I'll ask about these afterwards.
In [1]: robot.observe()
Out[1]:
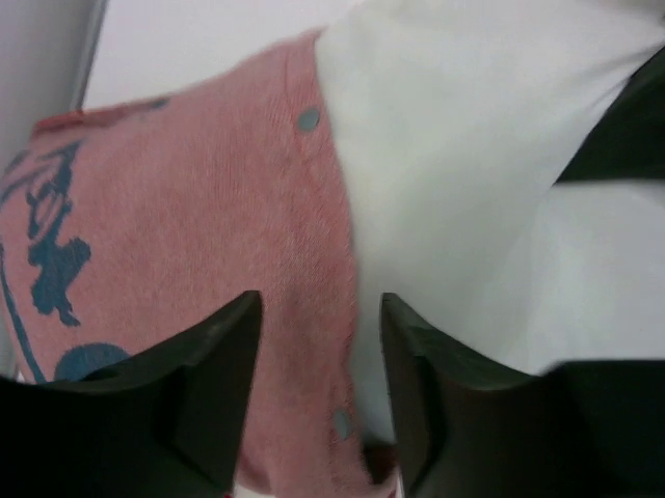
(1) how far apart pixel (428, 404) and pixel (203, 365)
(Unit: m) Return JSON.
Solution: {"result_m": 0.047}
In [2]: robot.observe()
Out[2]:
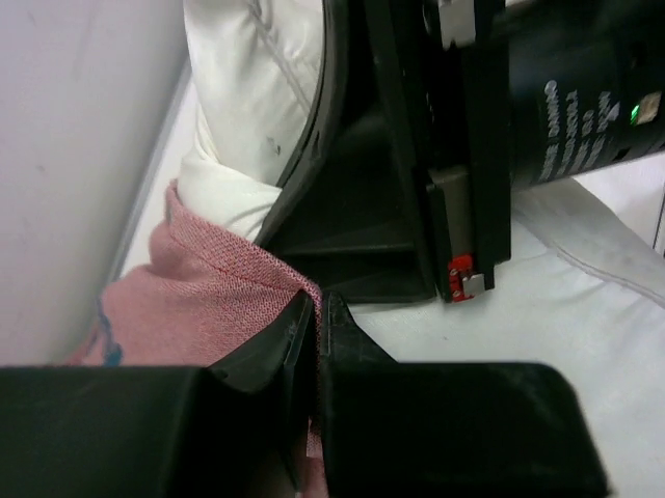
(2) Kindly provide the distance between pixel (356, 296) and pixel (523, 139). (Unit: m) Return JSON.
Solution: {"result_m": 0.074}
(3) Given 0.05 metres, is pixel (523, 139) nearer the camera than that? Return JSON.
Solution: {"result": false}
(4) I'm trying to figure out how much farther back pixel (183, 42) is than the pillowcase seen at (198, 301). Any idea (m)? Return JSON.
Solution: {"result_m": 0.544}
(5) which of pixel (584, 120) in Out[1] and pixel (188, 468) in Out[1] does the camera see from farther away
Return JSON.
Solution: {"result": "pixel (584, 120) in Out[1]"}
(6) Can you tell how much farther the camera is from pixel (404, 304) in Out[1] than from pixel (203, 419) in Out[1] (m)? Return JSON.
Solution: {"result_m": 0.039}
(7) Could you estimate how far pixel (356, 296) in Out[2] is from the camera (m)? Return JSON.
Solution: {"result_m": 0.148}
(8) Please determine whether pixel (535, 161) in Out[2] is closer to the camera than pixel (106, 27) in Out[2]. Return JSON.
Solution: {"result": true}
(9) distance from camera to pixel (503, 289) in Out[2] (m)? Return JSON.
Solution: {"result_m": 0.157}
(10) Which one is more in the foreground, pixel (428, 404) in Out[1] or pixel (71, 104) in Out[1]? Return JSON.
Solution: {"result": "pixel (428, 404) in Out[1]"}
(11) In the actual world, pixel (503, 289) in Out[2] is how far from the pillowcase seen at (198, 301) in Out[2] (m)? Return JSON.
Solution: {"result_m": 0.120}
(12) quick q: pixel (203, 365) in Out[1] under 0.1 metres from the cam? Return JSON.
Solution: {"result": true}
